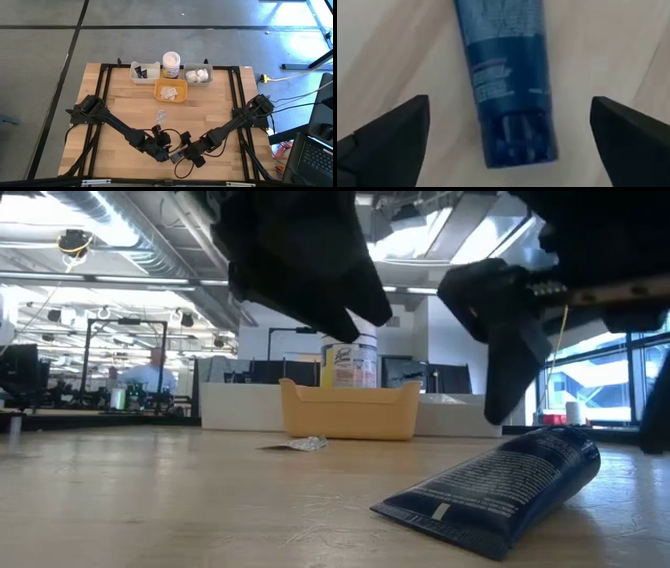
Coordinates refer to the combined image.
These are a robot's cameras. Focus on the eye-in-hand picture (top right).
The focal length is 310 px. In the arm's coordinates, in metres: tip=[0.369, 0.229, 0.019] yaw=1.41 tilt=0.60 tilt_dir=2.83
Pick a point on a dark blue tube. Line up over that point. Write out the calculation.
Dark blue tube: pixel (501, 40)
Going straight down, the gripper lands at: (508, 111)
Error right in the image ≈ -0.004 m
Error up in the image ≈ 0.030 m
Image right, in the arm's axes = (cos(yaw), sin(yaw)) = (cos(1.41), sin(1.41)) = (0.160, 0.987)
Image up, in the arm's axes = (-sin(yaw), cos(yaw)) = (-0.987, 0.160)
Move = error right × image right + error up × image up = -0.004 × (0.160, 0.987) + 0.030 × (-0.987, 0.160) = (-0.030, 0.001) m
Target = tip + move = (0.369, 0.229) + (-0.030, 0.001) = (0.339, 0.230) m
Distance to move = √((-0.030)² + 0.001²) = 0.030 m
Lined up already (within 0.02 m)? 0.030 ≥ 0.02, so no
